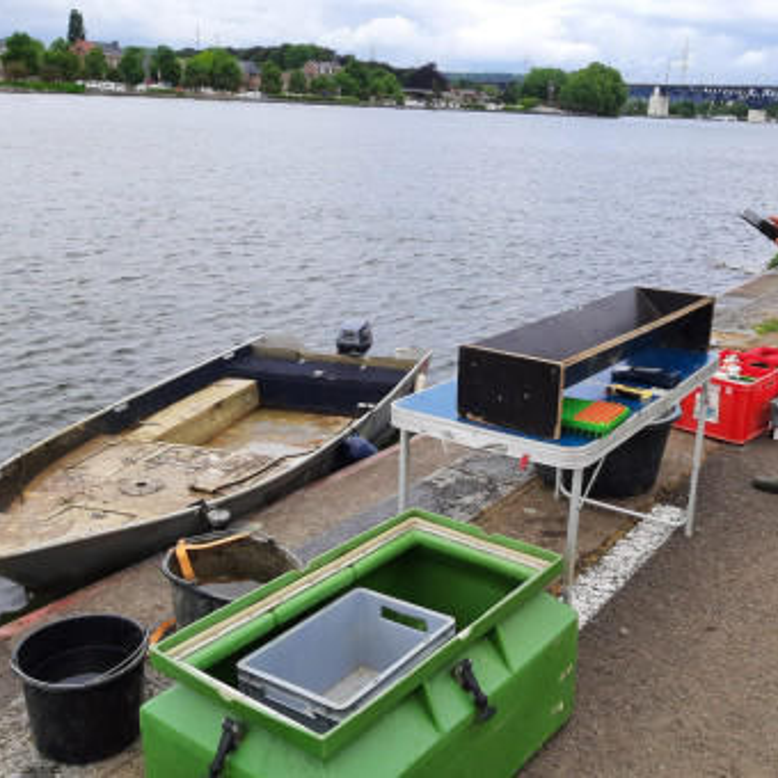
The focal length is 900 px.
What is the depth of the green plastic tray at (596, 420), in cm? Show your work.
Opposite edges: (561, 412), (628, 416)
True size ≈ 31.7 cm
Size in the image = √((628 - 561)² + (416 - 412)²) = 67 px
Distance = focal length × true size / size in the image = 900 × 31.7 / 67 = 425.8 cm
